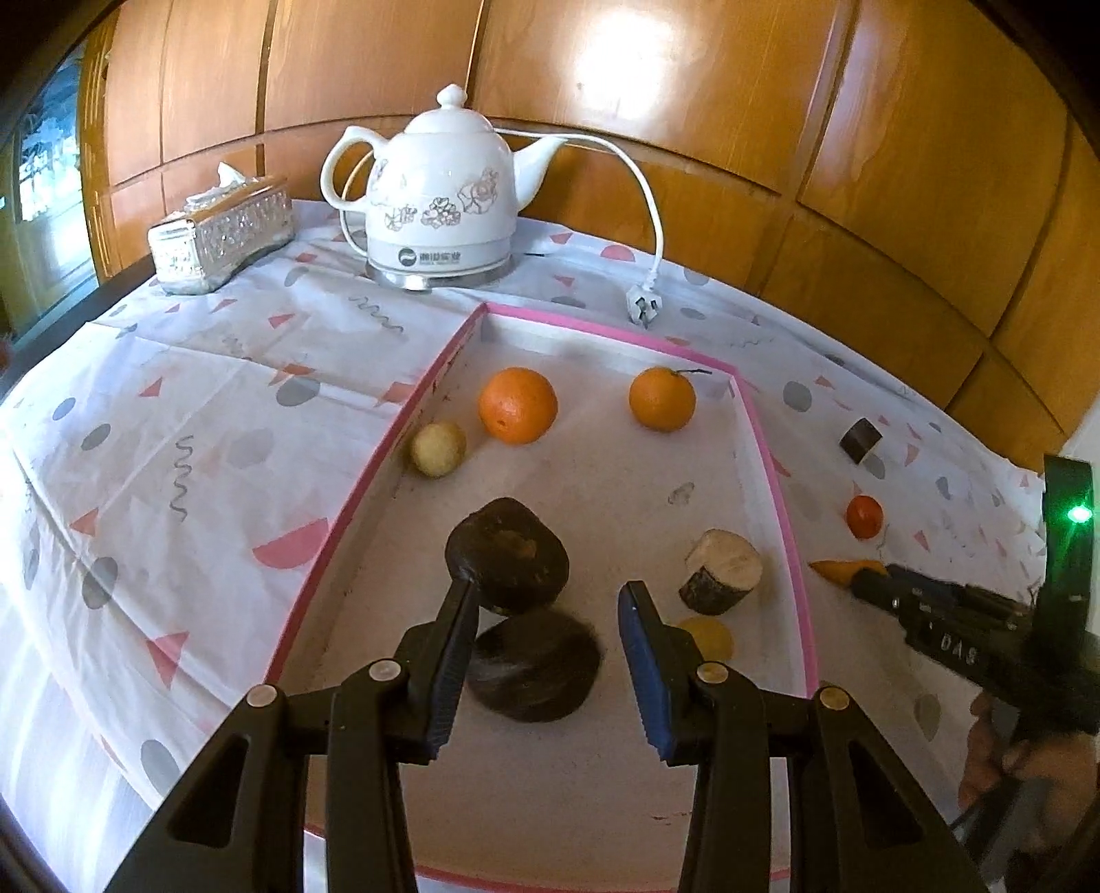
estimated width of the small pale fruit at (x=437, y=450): 2.7 cm
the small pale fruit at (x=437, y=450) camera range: 18.4 cm
